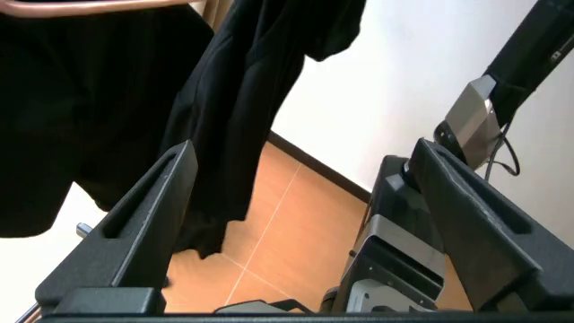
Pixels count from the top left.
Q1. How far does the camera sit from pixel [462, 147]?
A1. 48 centimeters

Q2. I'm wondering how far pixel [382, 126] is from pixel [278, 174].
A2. 65 centimeters

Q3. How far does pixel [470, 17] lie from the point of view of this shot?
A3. 112 centimeters

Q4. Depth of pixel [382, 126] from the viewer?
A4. 148 centimeters

